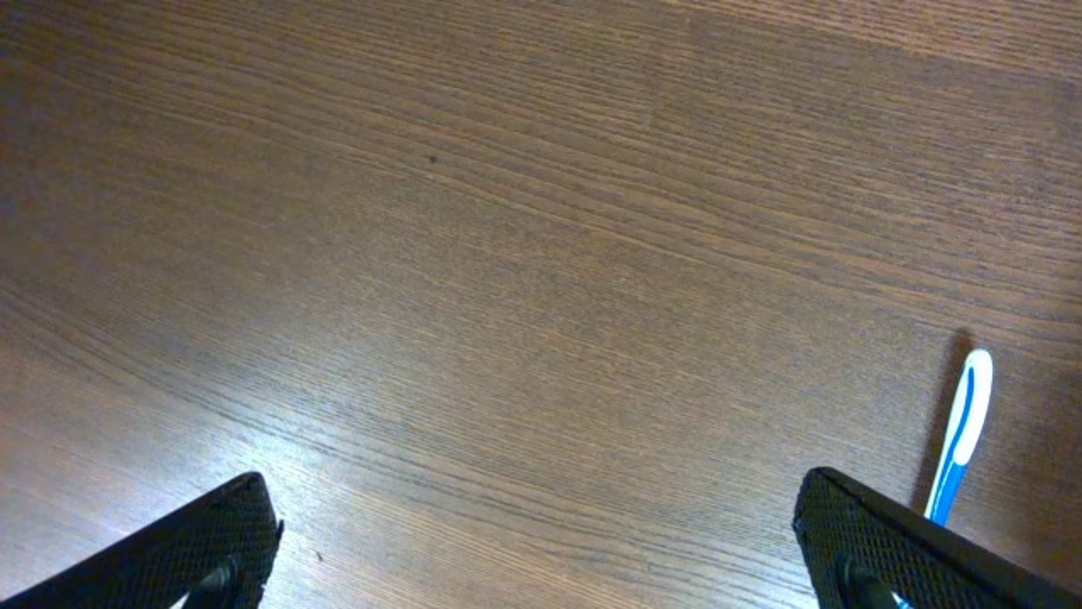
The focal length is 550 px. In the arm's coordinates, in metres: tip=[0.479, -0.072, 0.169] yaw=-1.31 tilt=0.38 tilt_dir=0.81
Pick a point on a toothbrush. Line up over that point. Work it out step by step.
Toothbrush: pixel (974, 386)
Where the gripper would land: (615, 328)
Error right in the picture ≈ 0.153 m
Error up in the picture ≈ -0.017 m
Picture right, in the arm's axes = (cos(yaw), sin(yaw)) = (cos(-1.31), sin(-1.31)) = (0.258, -0.966)
Picture up, in the arm's axes = (-sin(yaw), cos(yaw)) = (0.966, 0.258)
Move = error right · picture right + error up · picture up = 0.153 · (0.258, -0.966) + (-0.017) · (0.966, 0.258) = (0.023, -0.152) m
Goal = tip + move = (0.479, -0.072) + (0.023, -0.152) = (0.502, -0.224) m
Distance to move = √(0.023² + (-0.152)²) = 0.154 m
Lined up before moving (within 0.02 m)? 0.154 ≥ 0.02, so no
